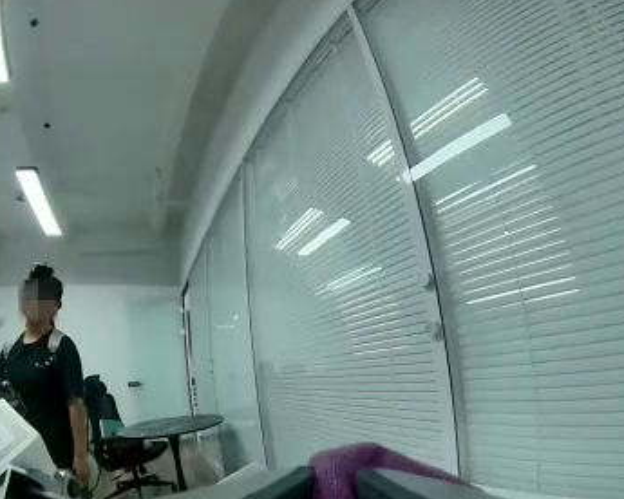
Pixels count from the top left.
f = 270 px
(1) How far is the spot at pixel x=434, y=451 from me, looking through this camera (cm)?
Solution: Roughly 45.0 centimeters.
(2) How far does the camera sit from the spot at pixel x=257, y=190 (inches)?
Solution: That's 64.7 inches.
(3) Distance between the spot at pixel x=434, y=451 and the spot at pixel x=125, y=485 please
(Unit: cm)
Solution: Around 290.4 centimeters, point to point.
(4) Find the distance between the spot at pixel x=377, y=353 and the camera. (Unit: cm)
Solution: It's 66.3 centimeters away.
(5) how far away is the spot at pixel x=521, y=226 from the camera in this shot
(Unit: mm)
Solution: Estimated at 434 millimeters.
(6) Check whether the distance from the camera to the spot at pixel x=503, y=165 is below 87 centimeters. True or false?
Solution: True
